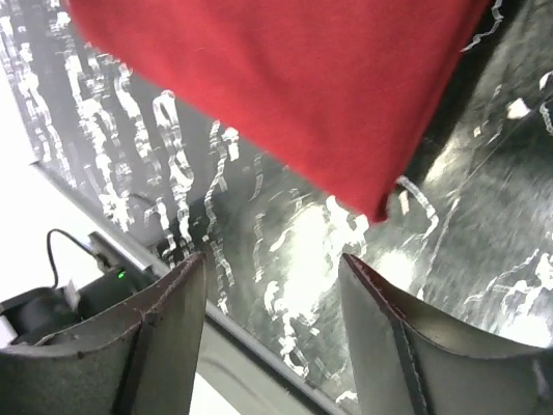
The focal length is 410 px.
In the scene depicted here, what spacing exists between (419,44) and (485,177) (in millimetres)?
60

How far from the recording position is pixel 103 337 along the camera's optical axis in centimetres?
7.5

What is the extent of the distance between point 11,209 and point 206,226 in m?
0.52

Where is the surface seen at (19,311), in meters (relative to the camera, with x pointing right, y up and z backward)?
(-0.271, -0.110, -0.423)

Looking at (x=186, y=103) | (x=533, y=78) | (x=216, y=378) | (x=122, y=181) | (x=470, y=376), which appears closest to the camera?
(x=470, y=376)

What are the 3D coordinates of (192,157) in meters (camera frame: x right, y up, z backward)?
(-0.064, 0.038, -0.308)

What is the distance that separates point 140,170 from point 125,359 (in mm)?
333

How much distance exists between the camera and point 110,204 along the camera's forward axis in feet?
1.56

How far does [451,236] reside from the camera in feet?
0.61

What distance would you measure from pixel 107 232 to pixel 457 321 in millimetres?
513

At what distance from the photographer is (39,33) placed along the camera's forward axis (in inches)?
15.86

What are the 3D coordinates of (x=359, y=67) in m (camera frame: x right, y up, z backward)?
(0.035, 0.058, -0.169)

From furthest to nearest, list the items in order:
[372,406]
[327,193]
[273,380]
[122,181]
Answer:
[122,181]
[273,380]
[327,193]
[372,406]

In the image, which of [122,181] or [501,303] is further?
[122,181]

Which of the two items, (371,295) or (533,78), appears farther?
(533,78)

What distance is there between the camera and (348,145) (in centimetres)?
19.3

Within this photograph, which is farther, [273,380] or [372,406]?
[273,380]

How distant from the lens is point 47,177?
0.62 m

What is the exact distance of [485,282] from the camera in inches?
7.25

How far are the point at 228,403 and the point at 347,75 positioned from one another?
0.43 meters

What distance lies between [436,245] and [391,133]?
0.06 metres

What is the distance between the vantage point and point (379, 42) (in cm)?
15.8

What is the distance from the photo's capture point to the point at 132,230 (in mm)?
463
